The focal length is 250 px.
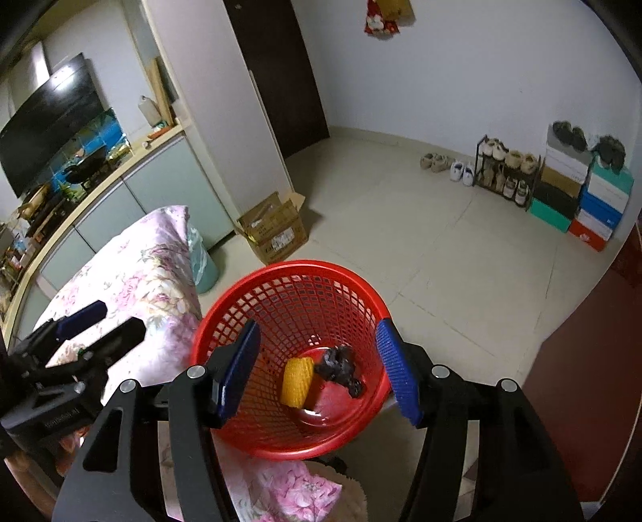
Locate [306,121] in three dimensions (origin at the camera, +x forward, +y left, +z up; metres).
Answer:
(2.043, 0.115, 1.324)

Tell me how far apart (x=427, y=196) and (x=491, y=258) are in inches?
21.74

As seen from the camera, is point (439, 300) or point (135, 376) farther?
point (439, 300)

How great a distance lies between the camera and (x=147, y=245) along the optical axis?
379 millimetres

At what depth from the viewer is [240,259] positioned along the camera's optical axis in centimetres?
133.2

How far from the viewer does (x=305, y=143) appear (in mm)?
2161

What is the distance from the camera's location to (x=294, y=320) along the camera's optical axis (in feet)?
1.094

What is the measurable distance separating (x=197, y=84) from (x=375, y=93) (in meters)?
1.444

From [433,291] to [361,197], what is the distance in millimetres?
752

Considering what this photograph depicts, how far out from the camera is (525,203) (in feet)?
3.402

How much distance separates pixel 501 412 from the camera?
0.051m

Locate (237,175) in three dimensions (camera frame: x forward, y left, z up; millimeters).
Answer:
(1033, 372, 400)

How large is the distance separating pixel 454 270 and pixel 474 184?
28.84 inches

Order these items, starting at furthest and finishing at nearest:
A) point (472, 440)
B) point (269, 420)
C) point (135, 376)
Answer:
point (472, 440)
point (269, 420)
point (135, 376)

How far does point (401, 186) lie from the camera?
143.4 cm

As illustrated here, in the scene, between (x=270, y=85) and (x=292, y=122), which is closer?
(x=270, y=85)

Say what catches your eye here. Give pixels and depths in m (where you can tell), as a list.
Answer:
- crumpled black scrap [341, 368]: 0.310 m
- teal bin [205, 261]: 1.160 m
- cardboard box [277, 233]: 1.146 m
- shoe rack [506, 173]: 1.066 m
- yellow foam net [297, 382]
- red mesh basket [293, 265]

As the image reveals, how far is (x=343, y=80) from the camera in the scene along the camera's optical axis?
1.680 metres
